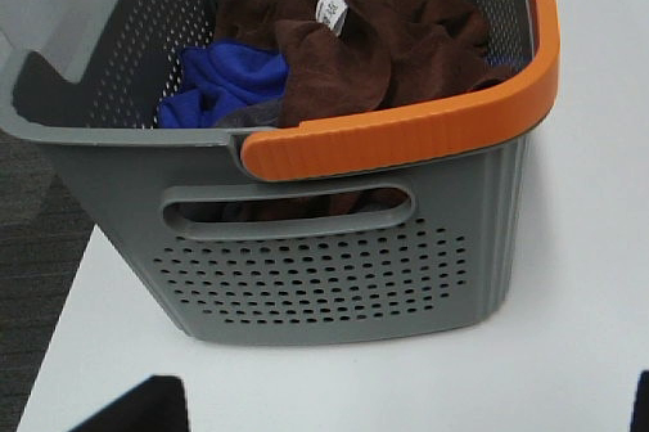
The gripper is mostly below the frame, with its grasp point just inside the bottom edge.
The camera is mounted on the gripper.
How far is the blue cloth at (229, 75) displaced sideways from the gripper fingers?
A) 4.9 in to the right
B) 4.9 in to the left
B
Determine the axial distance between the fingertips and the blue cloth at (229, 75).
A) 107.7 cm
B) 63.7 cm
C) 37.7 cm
C
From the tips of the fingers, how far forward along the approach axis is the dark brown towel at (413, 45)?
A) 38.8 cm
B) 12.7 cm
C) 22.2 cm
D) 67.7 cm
A
